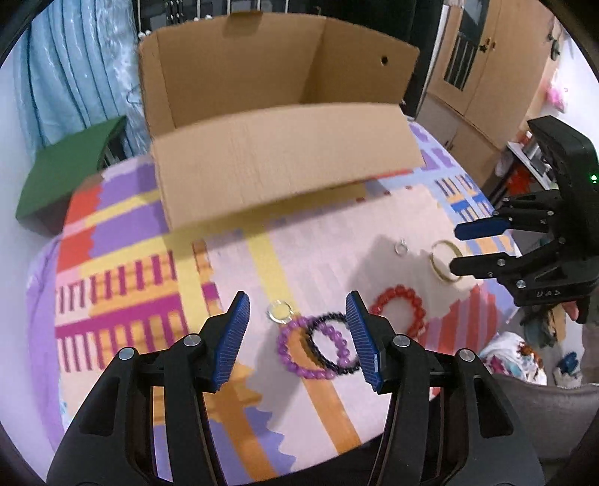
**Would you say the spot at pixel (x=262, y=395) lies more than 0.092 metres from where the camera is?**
yes

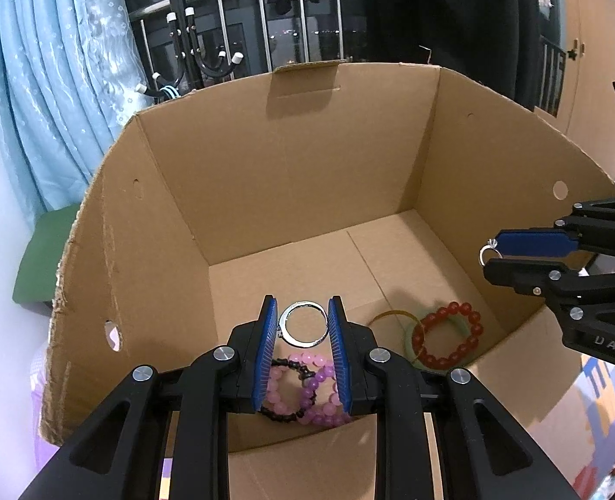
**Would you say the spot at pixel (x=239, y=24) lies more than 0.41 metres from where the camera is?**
yes

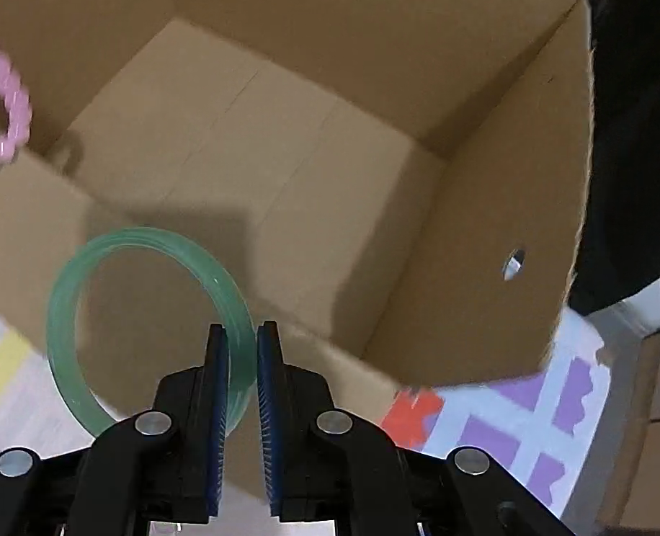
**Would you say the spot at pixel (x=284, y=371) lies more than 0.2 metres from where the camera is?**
no

